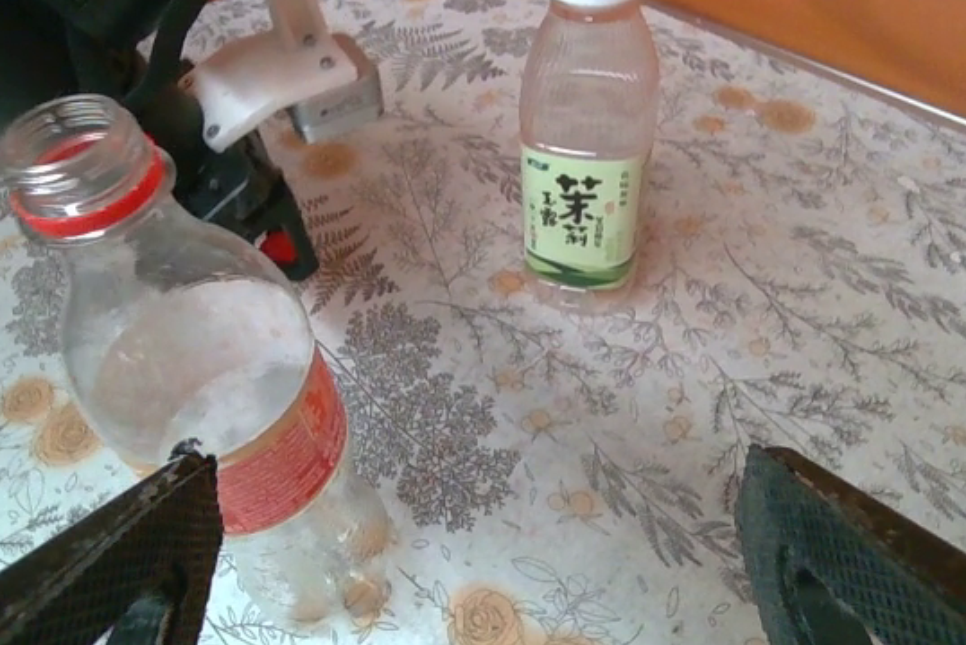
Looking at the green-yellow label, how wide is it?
approx. 5.4cm
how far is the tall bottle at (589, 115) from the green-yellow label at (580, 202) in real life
approx. 4.6cm
